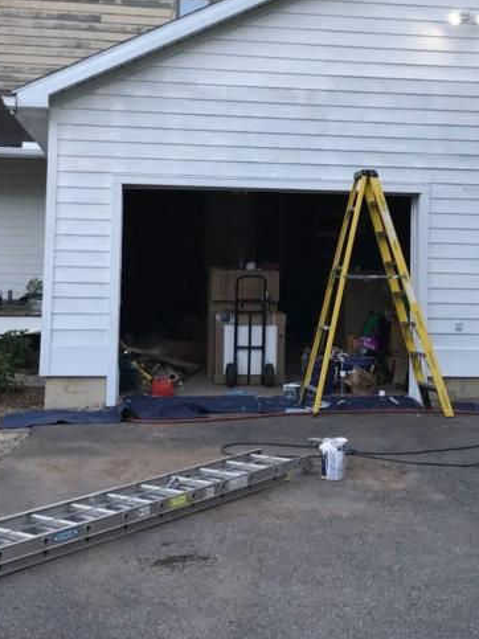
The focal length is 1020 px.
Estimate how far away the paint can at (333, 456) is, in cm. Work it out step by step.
Edge pixels: (333, 437), (333, 481)
Actual size: about 29.4 cm
Apparent size = 481 - 437 = 44 px
Distance = focal length * actual size / apparent size = 1020 * 29.4 / 44 = 681.5 cm
